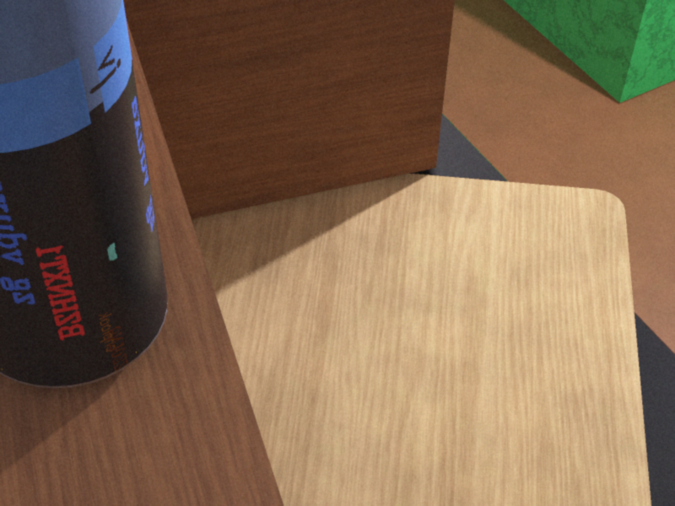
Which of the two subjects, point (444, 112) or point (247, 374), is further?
point (444, 112)

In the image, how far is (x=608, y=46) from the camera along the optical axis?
2016 mm

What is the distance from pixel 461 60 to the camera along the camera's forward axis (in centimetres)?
213.0

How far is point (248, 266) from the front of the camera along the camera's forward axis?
69.0 cm

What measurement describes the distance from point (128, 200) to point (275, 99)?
0.404 m

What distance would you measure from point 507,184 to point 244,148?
178 mm

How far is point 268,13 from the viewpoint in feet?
2.013

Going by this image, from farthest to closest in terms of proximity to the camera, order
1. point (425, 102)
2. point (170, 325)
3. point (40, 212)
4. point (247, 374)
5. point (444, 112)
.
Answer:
1. point (444, 112)
2. point (425, 102)
3. point (247, 374)
4. point (170, 325)
5. point (40, 212)

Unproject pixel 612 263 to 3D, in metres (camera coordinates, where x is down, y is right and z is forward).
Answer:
(0.006, 0.169, 0.696)

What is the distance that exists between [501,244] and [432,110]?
93 millimetres

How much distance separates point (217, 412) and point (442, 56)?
423 mm

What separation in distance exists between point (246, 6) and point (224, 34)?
0.020 m

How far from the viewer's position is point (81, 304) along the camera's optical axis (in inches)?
10.70

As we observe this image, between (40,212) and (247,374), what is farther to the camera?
(247,374)

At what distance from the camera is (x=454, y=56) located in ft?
7.014

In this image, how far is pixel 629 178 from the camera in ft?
6.318

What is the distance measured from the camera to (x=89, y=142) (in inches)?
9.47

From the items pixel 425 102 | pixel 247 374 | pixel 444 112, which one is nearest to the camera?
pixel 247 374

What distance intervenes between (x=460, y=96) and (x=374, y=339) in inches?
57.46

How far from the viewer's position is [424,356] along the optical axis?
0.646m

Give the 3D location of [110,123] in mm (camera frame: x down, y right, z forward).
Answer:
(-28, -49, 243)

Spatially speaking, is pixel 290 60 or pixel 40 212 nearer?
pixel 40 212

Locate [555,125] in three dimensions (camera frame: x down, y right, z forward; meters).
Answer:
(-0.226, 0.386, 2.013)
